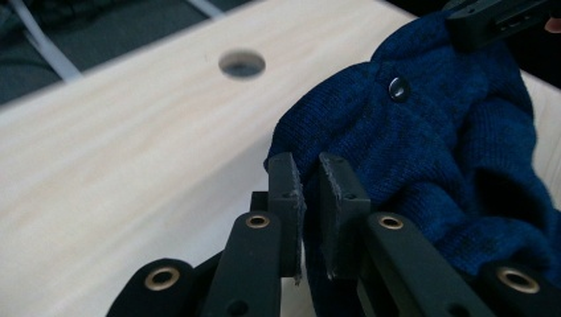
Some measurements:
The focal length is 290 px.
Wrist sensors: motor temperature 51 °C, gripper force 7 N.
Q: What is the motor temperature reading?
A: The motor temperature is 51 °C.
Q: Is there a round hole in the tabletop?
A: Yes, there is a round hole in the tabletop.
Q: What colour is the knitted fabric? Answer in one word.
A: Blue
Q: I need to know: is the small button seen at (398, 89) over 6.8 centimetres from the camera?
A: yes
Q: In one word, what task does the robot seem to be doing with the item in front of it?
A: Folding
